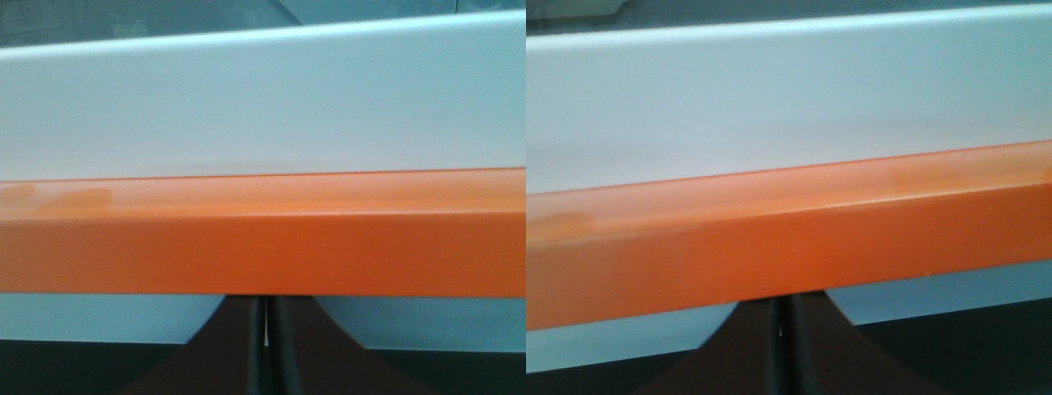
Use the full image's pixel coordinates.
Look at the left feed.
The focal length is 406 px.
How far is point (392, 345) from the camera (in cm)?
17.3
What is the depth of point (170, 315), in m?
0.176
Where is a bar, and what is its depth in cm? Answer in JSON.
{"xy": [263, 238], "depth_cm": 8.7}
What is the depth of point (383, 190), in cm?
9.4
